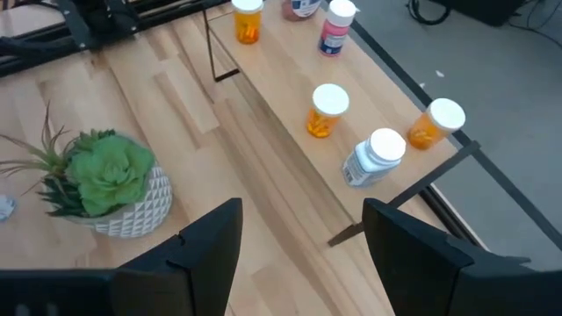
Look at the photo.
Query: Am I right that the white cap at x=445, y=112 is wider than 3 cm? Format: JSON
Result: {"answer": true}
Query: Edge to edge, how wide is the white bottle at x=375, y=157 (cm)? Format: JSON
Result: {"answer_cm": 4.5}
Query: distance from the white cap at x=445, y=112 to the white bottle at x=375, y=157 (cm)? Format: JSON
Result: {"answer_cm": 12.6}
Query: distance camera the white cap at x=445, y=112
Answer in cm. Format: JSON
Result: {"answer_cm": 35.3}
